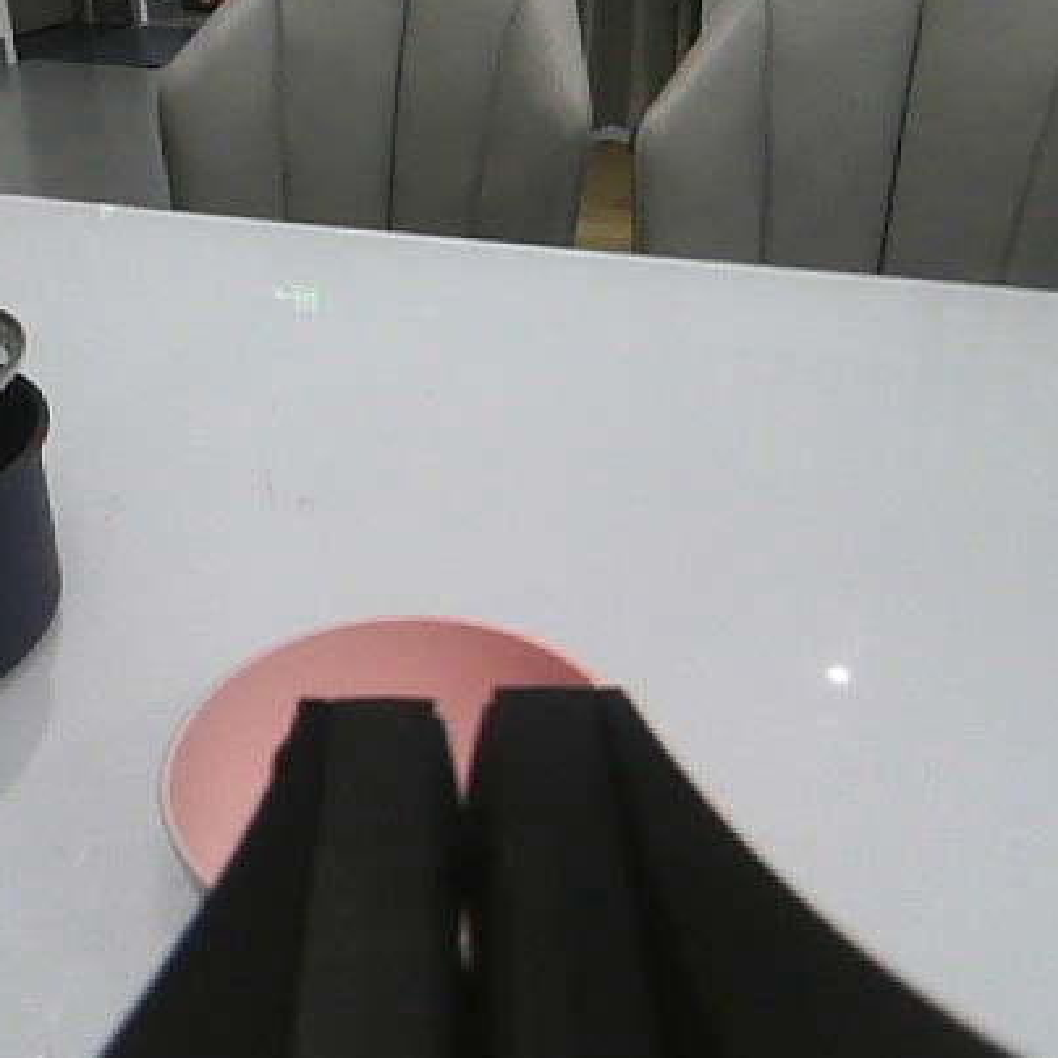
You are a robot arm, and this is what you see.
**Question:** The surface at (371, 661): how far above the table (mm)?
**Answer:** 47 mm

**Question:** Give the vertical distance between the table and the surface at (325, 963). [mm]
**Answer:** 242 mm

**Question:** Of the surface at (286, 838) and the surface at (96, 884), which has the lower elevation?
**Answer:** the surface at (96, 884)

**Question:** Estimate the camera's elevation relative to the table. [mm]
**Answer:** 305 mm

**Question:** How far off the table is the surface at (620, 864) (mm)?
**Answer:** 237 mm

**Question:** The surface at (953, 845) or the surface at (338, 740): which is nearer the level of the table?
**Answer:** the surface at (953, 845)

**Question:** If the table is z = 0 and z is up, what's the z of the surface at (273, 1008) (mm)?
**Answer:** 245 mm

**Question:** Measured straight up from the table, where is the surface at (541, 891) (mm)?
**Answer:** 238 mm

